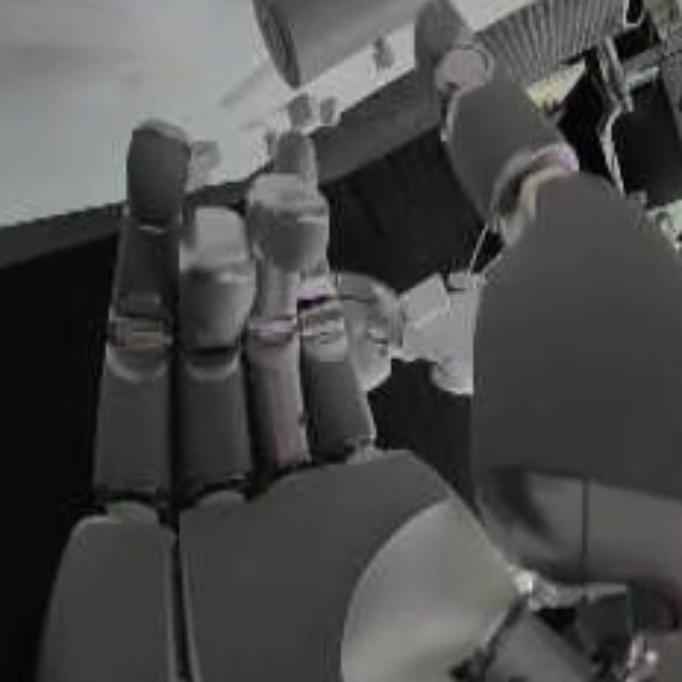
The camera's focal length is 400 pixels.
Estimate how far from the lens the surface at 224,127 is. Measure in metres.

0.289 m

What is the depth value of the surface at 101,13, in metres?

0.119 m

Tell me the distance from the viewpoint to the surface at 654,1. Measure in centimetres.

101.7 cm

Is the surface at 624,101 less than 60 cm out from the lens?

no

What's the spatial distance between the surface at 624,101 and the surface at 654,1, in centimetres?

77.8 cm

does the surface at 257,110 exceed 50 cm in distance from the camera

no

